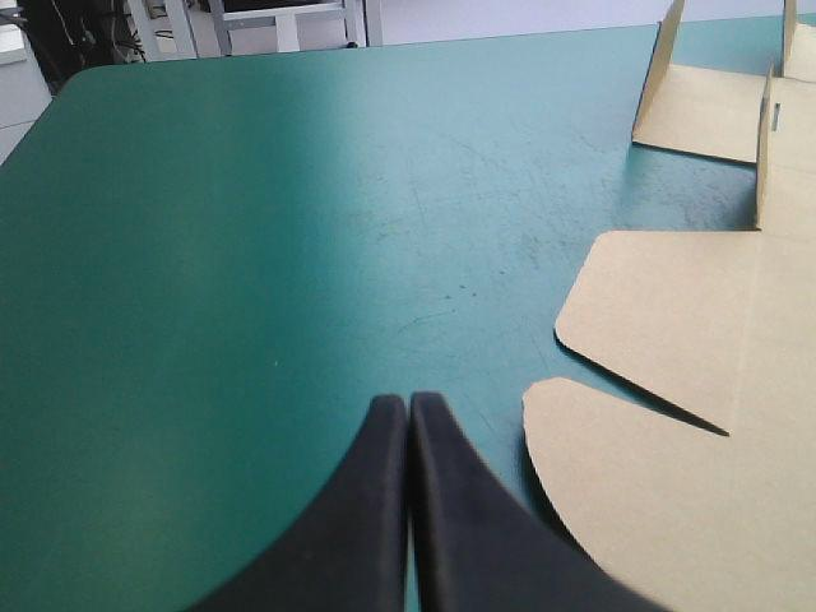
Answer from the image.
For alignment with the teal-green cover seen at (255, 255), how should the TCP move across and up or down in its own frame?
In the gripper's own frame, pointing the fingers straight at the teal-green cover seen at (255, 255) calls for a shift of 10.2 cm left and 7.3 cm down.
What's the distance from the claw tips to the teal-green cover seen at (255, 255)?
Right now, the teal-green cover seen at (255, 255) is 34.3 cm from the gripper tips.
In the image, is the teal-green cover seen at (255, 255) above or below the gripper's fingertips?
The teal-green cover seen at (255, 255) appears above the gripper's fingertips in the image.
